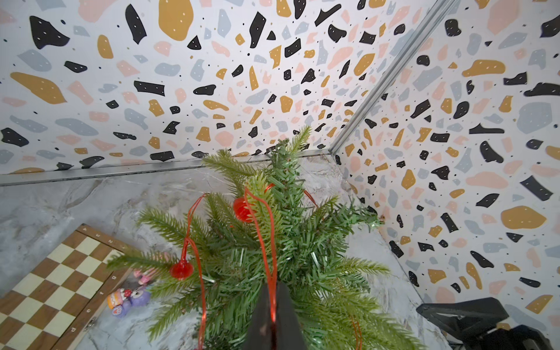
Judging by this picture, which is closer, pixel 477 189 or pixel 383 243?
pixel 477 189

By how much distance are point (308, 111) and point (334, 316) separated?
1.874 ft

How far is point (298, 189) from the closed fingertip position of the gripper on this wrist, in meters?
0.086

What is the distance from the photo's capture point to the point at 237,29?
15.14 inches

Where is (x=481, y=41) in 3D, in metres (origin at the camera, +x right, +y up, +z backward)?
(0.489, 0.315, -0.469)

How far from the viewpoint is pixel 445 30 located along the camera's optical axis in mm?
519

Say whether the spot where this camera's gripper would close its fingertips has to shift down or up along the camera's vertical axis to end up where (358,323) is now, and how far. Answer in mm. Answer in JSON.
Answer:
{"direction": "down", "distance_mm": 67}

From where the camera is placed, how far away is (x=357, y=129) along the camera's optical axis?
0.785 meters

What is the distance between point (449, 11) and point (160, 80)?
0.722 metres

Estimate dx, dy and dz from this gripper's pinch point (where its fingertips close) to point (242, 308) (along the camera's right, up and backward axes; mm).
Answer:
(-31, -57, -83)

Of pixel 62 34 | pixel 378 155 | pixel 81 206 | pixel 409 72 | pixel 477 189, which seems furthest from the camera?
pixel 378 155

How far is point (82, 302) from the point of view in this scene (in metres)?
0.320

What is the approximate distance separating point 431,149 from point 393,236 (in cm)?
31.3

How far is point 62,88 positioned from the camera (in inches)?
13.72

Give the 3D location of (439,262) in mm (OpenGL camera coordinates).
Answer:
(504, -234, -608)

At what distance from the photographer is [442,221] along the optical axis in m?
0.587

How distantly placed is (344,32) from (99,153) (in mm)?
648

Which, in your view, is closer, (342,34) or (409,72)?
(342,34)

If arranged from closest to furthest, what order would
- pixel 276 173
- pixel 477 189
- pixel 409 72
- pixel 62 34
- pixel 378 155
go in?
pixel 276 173, pixel 62 34, pixel 477 189, pixel 409 72, pixel 378 155

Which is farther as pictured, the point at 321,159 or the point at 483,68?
the point at 321,159

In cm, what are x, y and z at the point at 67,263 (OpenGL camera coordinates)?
(-36.2, -13.2, -33.9)

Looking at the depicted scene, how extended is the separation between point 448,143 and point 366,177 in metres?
0.275

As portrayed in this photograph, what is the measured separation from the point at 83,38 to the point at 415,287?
1.022 meters

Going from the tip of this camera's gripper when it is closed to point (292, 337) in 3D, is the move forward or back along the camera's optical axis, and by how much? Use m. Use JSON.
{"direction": "back", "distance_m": 0.033}

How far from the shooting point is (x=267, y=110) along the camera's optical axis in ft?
1.885

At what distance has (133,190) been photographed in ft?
1.560

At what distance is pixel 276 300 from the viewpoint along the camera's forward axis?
0.267 ft
